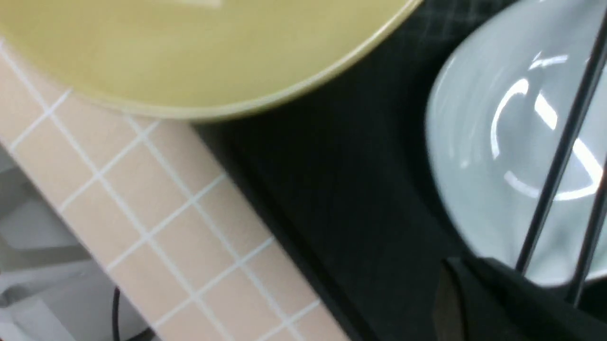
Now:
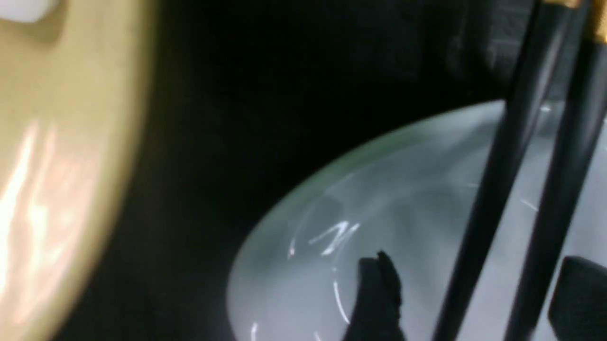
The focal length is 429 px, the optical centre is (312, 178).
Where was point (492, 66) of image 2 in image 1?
out of view
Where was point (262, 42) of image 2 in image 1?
out of view
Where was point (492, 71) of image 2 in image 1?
out of view
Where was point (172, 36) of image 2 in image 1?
out of view
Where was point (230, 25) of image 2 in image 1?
out of view
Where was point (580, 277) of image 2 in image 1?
on the gripper
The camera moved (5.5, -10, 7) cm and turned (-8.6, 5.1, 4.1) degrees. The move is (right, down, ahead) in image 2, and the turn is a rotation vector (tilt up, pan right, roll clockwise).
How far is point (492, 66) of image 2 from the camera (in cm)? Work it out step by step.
In image 1: out of view, so can't triangulate
Estimated depth ~ 12.6 cm
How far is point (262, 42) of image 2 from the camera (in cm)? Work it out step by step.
In image 1: out of view, so can't triangulate
Estimated depth ~ 12.7 cm
